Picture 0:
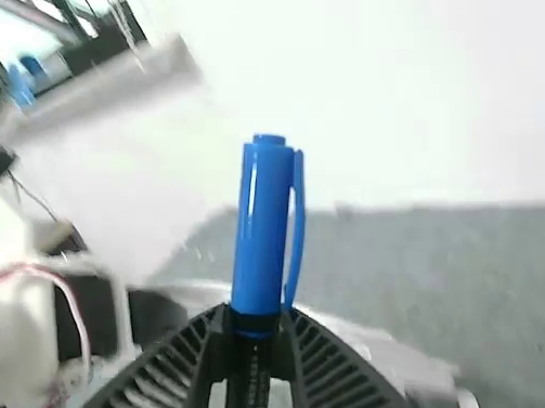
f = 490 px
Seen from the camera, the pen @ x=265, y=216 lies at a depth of 12.3 cm.
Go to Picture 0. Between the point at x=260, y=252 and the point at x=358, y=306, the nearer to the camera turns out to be the point at x=260, y=252.
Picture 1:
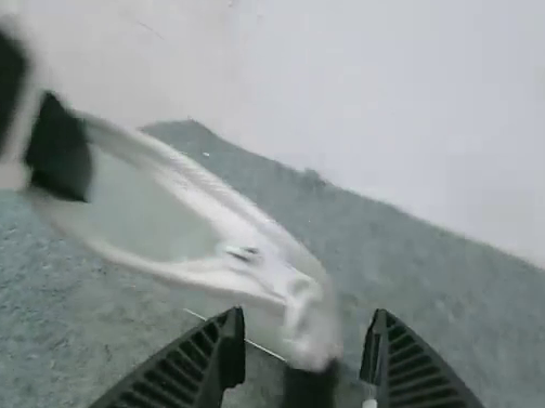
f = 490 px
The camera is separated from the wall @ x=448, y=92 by 49.9 cm.
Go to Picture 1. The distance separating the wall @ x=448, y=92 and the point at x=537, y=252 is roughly 19.3 cm.
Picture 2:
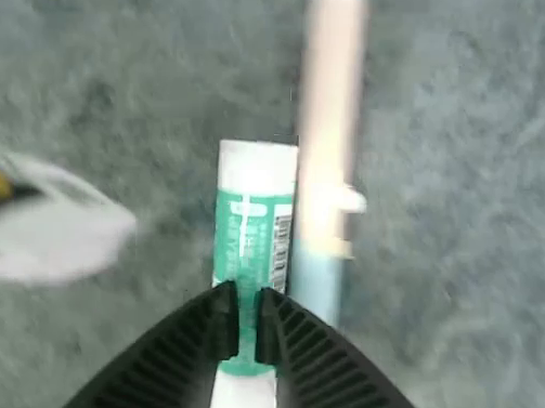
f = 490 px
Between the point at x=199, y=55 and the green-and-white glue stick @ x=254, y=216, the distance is 4.4 cm.
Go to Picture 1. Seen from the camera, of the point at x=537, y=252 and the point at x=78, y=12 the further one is the point at x=78, y=12.
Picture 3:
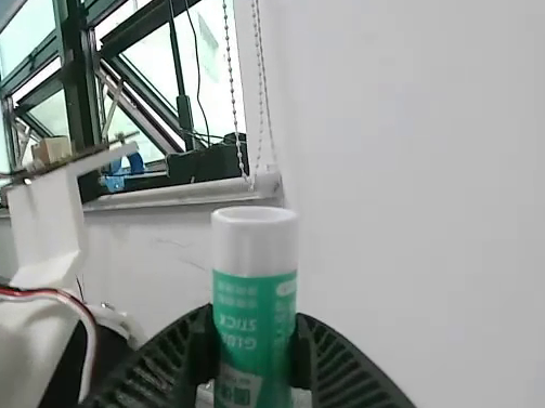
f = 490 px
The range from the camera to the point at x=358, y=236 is 56.8 cm.
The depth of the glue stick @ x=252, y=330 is 11.3 cm.
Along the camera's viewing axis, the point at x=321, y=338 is 11.6 cm out.
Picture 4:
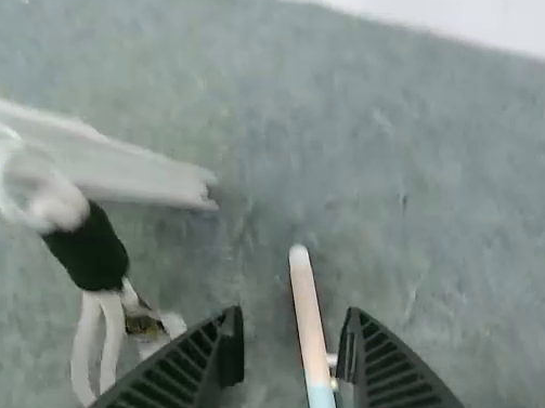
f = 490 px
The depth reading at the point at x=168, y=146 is 36.2 cm.
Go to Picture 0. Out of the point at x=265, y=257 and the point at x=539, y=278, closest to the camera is the point at x=265, y=257.
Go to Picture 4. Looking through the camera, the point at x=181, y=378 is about 9.9 cm away.
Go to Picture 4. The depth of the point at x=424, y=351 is 25.2 cm.
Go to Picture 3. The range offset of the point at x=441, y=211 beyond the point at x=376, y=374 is 38.2 cm.
